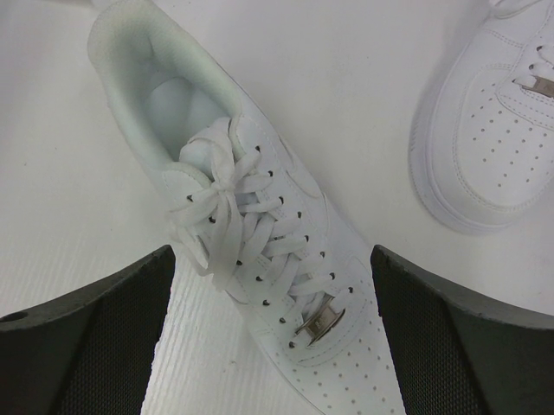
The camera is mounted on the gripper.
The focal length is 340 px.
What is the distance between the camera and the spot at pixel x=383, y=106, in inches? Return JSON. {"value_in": 11.1}
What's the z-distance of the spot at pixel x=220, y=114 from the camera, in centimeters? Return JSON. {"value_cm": 21.6}
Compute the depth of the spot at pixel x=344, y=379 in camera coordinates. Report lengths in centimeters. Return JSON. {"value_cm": 17.8}
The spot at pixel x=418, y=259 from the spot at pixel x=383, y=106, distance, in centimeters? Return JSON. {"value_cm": 12.8}
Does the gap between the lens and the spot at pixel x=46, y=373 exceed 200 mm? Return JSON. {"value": false}
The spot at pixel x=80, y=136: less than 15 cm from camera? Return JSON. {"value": false}
